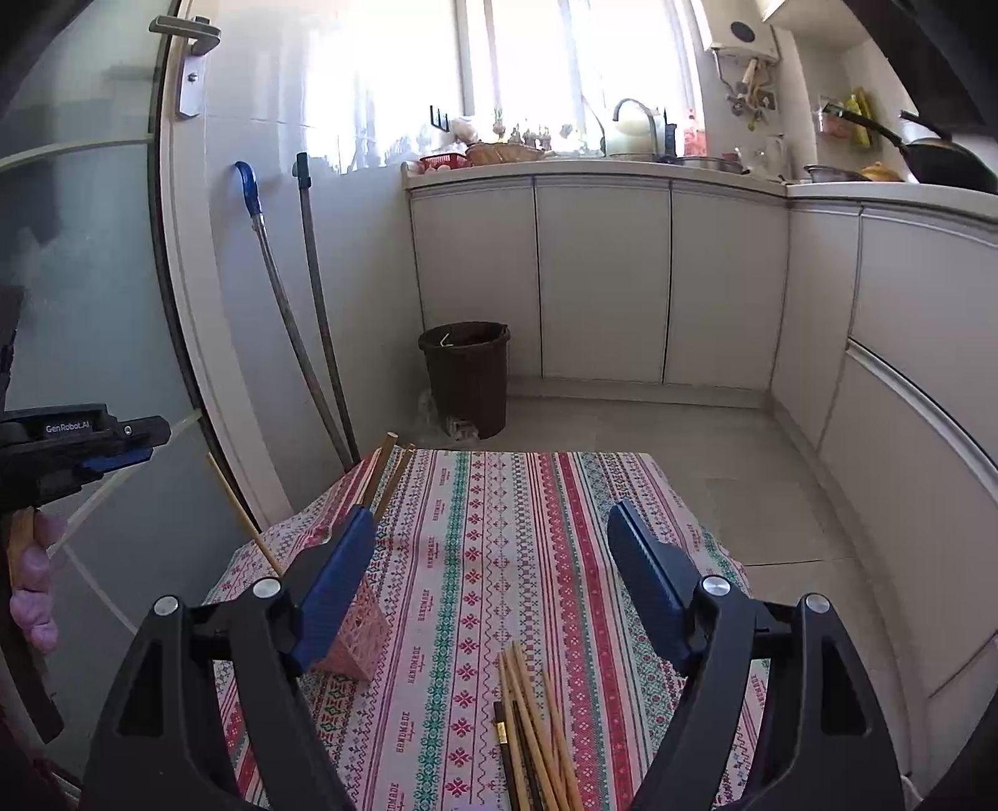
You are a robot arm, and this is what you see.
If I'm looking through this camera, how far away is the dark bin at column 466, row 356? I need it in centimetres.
It's 99.6 centimetres away.
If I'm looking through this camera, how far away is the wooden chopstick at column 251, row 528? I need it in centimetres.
It's 26.3 centimetres away.
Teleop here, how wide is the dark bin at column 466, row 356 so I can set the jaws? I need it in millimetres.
I'd say 216 millimetres.
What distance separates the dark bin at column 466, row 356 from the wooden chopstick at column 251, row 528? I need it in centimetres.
Best guess: 78.3 centimetres.
